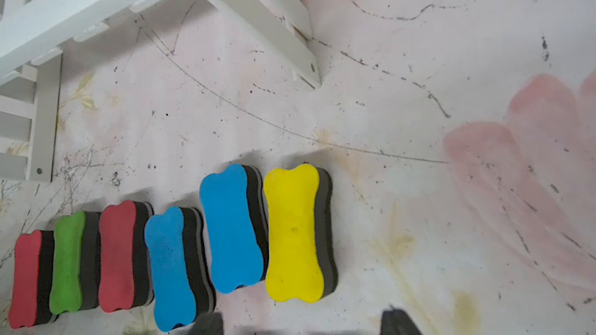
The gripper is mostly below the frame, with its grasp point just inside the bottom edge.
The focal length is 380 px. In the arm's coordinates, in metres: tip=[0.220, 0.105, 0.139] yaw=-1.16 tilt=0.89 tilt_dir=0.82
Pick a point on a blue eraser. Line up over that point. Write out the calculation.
Blue eraser: at (232, 203)
Going straight down, the gripper lands at: (405, 291)
Gap right in the picture ≈ -0.102 m
Gap up in the picture ≈ 0.046 m
Picture right, in the arm's axes = (cos(yaw), sin(yaw)) = (cos(-1.16), sin(-1.16)) = (0.399, -0.917)
Picture up, in the arm's axes = (-sin(yaw), cos(yaw)) = (0.917, 0.399)
Move = gap right × picture right + gap up × picture up = -0.102 × (0.399, -0.917) + 0.046 × (0.917, 0.399) = (0.001, 0.112) m
New position = tip + move = (0.220, 0.105) + (0.001, 0.112) = (0.221, 0.217) m
Length of the move = √(0.001² + 0.112²) = 0.112 m
Lined up before moving (within 0.02 m)? 0.112 ≥ 0.02, so no
